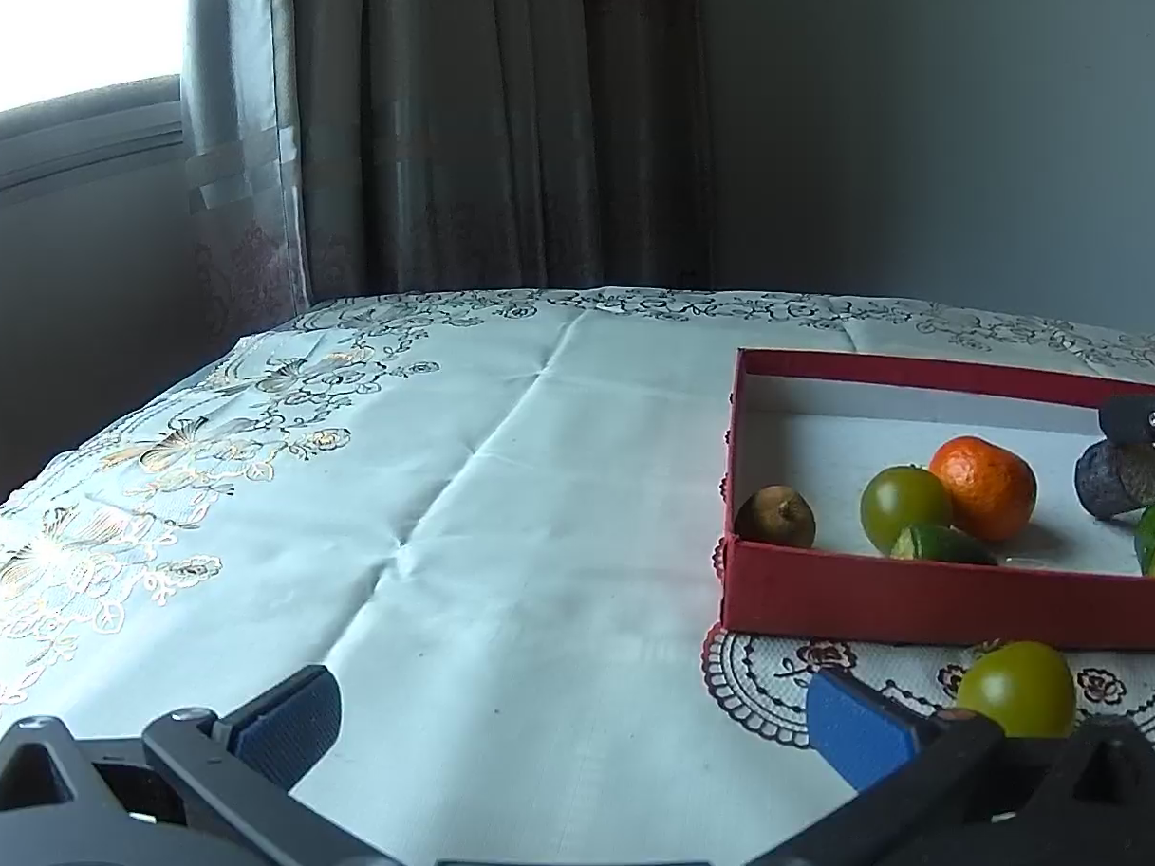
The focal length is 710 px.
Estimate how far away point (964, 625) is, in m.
0.19
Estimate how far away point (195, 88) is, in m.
0.60
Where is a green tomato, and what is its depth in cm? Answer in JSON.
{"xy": [1017, 690], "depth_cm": 15.0}
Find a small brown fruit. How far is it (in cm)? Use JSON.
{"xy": [775, 518], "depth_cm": 23.2}
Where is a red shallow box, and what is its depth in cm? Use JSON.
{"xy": [954, 596], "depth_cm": 18.9}
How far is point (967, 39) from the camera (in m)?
0.84
